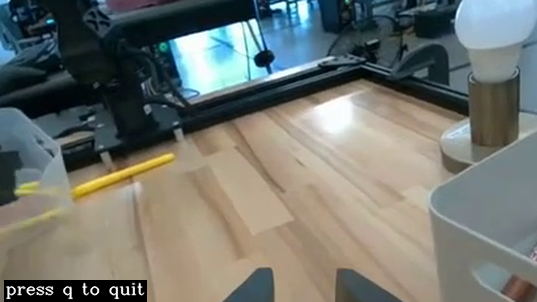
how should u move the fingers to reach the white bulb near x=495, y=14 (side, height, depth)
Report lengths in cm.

Move the gripper 16.1 centimetres to the right, 8.6 centimetres up and 25.3 centimetres forward.

